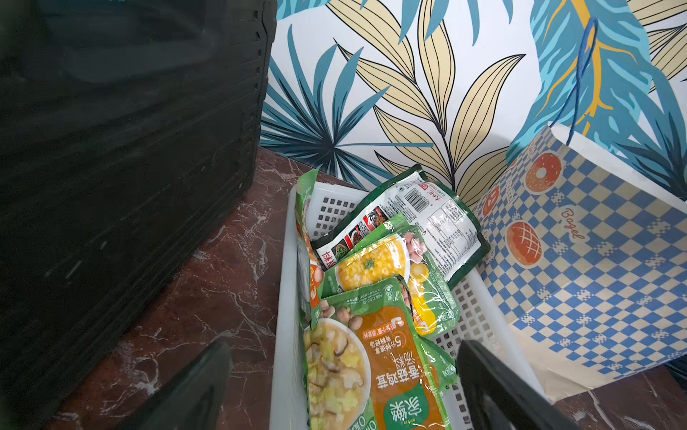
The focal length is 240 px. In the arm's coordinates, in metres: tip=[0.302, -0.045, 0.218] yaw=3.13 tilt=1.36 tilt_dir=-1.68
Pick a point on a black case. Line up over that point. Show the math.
Black case: at (130, 139)
Spot straight below the gripper: (281, 416)
Gap right in the image: about -0.138 m
Gap up in the image: about 0.106 m
Image right, in the arm's axes = (cos(yaw), sin(yaw)) = (cos(3.13), sin(3.13)) = (-1.000, 0.012)
Image up, in the arm's axes = (-sin(yaw), cos(yaw)) = (-0.012, -1.000)
Move = gap right * image right + gap up * image up = -0.138 * (-1.000, 0.012) + 0.106 * (-0.012, -1.000) = (0.137, -0.108) m
Goal = tip + move = (0.302, -0.045) + (0.137, -0.108) = (0.439, -0.153) m
Distance to move = sqrt(0.137^2 + (-0.108)^2) = 0.174 m
Lined up before moving (within 0.02 m)? 0.174 >= 0.02, so no
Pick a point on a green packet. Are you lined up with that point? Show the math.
Green packet: at (373, 387)
Spot straight below the gripper: (281, 416)
Gap right in the image: about 0.096 m
Gap up in the image: about 0.038 m
Image right, in the arm's axes = (cos(yaw), sin(yaw)) = (cos(3.13), sin(3.13)) = (-1.000, 0.012)
Image up, in the arm's axes = (-sin(yaw), cos(yaw)) = (-0.012, -1.000)
Move = gap right * image right + gap up * image up = 0.096 * (-1.000, 0.012) + 0.038 * (-0.012, -1.000) = (-0.096, -0.037) m
Goal = tip + move = (0.302, -0.045) + (-0.096, -0.037) = (0.206, -0.082) m
Distance to move = sqrt((-0.096)^2 + (-0.037)^2) = 0.103 m
Lined up (within 0.02 m)? 0.103 >= 0.02, so no
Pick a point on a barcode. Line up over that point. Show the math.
Barcode: at (418, 202)
Spot straight below the gripper: (281, 416)
Gap right in the image: about 0.141 m
Gap up in the image: about 0.231 m
Image right, in the arm's axes = (cos(yaw), sin(yaw)) = (cos(3.13), sin(3.13)) = (-1.000, 0.012)
Image up, in the arm's axes = (-sin(yaw), cos(yaw)) = (-0.012, -1.000)
Move = gap right * image right + gap up * image up = 0.141 * (-1.000, 0.012) + 0.231 * (-0.012, -1.000) = (-0.144, -0.229) m
Goal = tip + move = (0.302, -0.045) + (-0.144, -0.229) = (0.158, -0.274) m
Distance to move = sqrt((-0.144)^2 + (-0.229)^2) = 0.271 m
Lined up before moving (within 0.02 m)? 0.271 >= 0.02, so no
